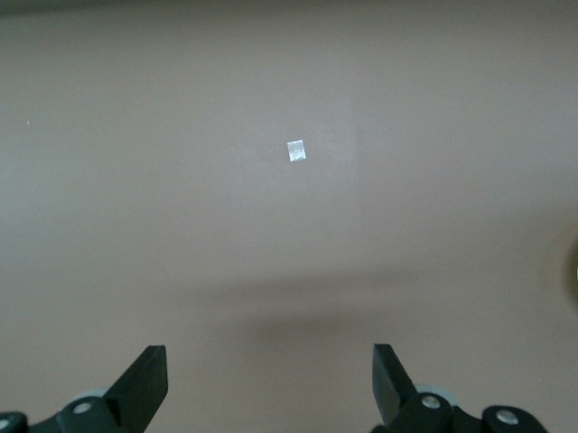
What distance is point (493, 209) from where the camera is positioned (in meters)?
0.527

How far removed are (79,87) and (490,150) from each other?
633mm

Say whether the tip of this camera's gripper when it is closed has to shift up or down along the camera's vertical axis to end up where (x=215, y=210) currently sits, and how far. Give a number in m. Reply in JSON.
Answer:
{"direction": "up", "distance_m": 0.077}

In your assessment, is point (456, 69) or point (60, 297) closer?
point (456, 69)

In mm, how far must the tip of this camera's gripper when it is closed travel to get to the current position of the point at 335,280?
385

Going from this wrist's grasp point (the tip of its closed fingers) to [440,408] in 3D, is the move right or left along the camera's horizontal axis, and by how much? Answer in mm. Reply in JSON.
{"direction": "right", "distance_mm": 53}

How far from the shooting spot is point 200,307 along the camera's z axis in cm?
54.8

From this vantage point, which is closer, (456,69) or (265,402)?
(456,69)

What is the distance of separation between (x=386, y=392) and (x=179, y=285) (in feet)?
1.548

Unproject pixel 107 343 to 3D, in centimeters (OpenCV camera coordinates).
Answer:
(-29.5, 19.7, 55.5)

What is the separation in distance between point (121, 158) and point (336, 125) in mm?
333

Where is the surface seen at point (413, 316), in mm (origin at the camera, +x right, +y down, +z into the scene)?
(188, 148, 540)

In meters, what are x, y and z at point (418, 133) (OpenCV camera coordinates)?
(0.190, -0.130, 0.524)

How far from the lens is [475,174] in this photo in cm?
52.5

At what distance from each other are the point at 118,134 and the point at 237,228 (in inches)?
9.19

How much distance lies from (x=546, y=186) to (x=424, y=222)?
7.52 inches

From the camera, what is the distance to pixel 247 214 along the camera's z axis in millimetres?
537

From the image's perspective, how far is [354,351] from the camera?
1.787 ft

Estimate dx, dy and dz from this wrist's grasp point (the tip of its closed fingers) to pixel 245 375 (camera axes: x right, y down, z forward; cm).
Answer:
(-6.3, 18.4, 38.8)

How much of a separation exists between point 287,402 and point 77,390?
13.40 inches

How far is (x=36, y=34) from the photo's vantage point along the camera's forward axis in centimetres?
52.8

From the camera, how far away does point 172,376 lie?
0.555 meters

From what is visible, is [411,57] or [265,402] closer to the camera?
[411,57]

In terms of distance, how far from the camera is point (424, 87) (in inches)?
20.44

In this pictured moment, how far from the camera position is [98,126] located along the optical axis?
535mm
